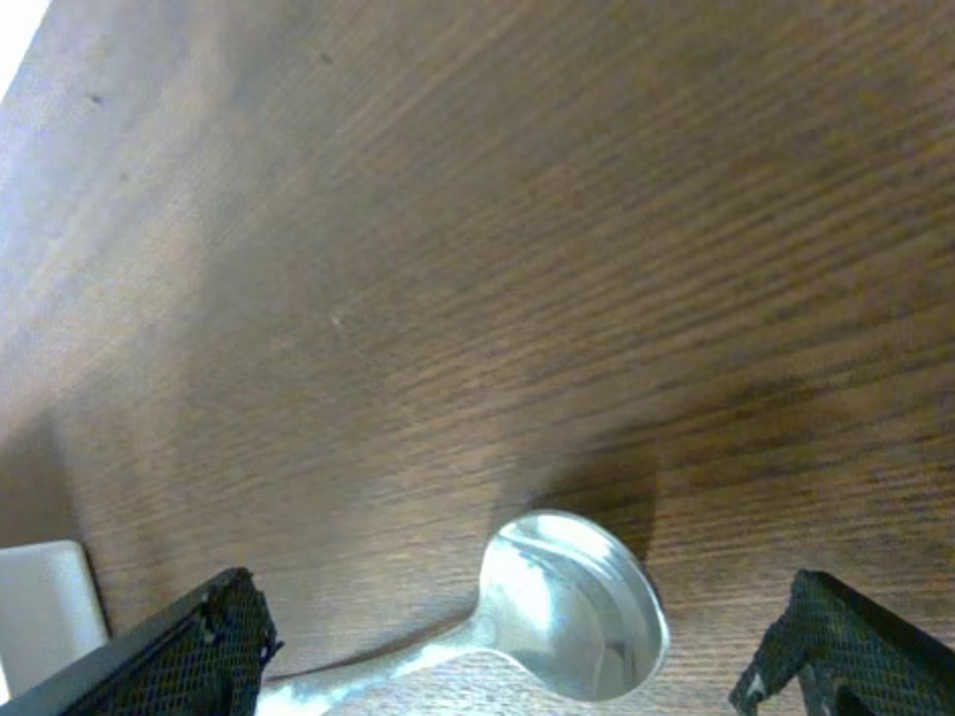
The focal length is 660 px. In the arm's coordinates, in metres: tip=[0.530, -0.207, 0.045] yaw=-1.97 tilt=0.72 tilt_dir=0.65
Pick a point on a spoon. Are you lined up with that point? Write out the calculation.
Spoon: at (569, 615)
Going straight down, the gripper lands at: (656, 522)
Offset right in the image ≈ -0.013 m
Offset up in the image ≈ -0.020 m
Image right, in the arm's axes = (cos(yaw), sin(yaw)) = (cos(-1.97), sin(-1.97)) = (-0.389, -0.921)
Image up, in the arm's axes = (-sin(yaw), cos(yaw)) = (0.921, -0.389)
Move = offset right × image right + offset up × image up = -0.013 × (-0.389, -0.921) + (-0.020) × (0.921, -0.389) = (-0.013, 0.020) m
Target = tip + move = (0.530, -0.207) + (-0.013, 0.020) = (0.517, -0.187) m
Distance to move = √((-0.013)² + 0.020²) = 0.024 m
Lined up (within 0.02 m)? 0.024 ≥ 0.02, so no
